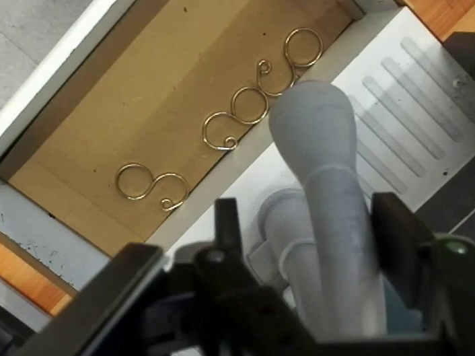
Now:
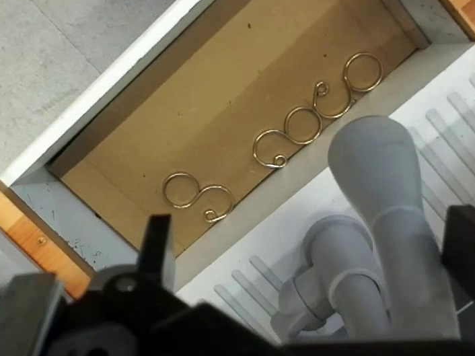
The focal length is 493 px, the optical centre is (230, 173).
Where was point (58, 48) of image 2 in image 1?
[1, 51]
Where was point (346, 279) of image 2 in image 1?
[294, 249]
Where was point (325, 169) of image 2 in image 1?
[271, 144]
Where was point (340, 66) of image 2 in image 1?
[280, 44]
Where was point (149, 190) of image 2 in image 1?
[101, 184]
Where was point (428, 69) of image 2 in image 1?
[362, 38]
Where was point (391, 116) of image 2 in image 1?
[330, 86]
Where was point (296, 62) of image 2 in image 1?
[236, 42]
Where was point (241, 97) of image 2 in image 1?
[185, 82]
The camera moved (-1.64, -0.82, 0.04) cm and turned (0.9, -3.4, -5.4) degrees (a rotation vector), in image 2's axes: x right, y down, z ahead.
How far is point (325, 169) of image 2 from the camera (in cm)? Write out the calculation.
Same point in image 1: (271, 144)
Lens distortion: small
With the camera's turn undone = (271, 144) rotated by (-0.9, 3.4, 5.4) degrees = (303, 157)
Parallax in x = 303 - 325 = -22 px
Pixels from centre = 303 - 230 = 73 px
Depth = (focal length * move right - pixels from centre * move ahead) / parallax = (493 * (-1.64) - 73 * 0.04) / (-22) = (-808.52 - 2.92) / (-22) = -811.44 / (-22) = 36.9 cm
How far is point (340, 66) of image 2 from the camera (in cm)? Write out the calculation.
Same point in image 1: (280, 44)
Lens distortion: small
With the camera's turn undone = (280, 44) rotated by (-0.9, 3.4, 5.4) degrees = (321, 58)
Parallax in x = 321 - 340 = -19 px
Pixels from centre = 321 - 230 = 91 px
Depth = (focal length * move right - pixels from centre * move ahead) / parallax = (493 * (-1.64) - 91 * 0.04) / (-19) = (-808.52 - 3.64) / (-19) = -812.16 / (-19) = 42.7 cm
